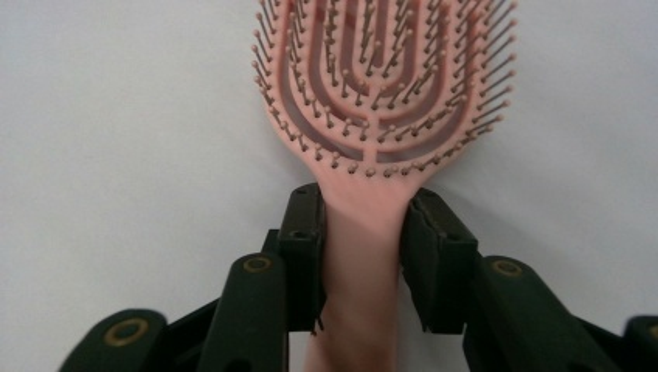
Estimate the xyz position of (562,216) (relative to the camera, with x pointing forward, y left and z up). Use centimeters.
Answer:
(10.8, -7.5, -1.0)

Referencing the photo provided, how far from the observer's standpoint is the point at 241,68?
0.372 feet

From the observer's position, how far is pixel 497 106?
109mm

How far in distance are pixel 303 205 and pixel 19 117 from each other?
0.109 metres

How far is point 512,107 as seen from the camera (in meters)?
0.110

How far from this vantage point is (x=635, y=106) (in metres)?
0.109

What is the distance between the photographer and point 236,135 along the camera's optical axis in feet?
0.368

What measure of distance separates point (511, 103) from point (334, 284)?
0.083 meters

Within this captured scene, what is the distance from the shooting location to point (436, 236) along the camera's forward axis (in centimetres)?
6.9

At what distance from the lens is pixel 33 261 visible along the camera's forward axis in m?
0.112

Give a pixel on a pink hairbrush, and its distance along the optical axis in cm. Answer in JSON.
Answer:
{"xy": [377, 93], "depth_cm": 8.2}

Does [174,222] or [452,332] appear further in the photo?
[174,222]

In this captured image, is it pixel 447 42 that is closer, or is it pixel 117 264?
pixel 447 42

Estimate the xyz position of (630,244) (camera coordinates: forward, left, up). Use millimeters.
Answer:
(107, -96, -19)

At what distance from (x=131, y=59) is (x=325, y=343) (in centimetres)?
11.0

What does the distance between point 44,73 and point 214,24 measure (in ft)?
0.201

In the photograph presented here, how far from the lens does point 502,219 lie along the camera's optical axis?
108 millimetres

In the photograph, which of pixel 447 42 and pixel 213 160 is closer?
pixel 447 42
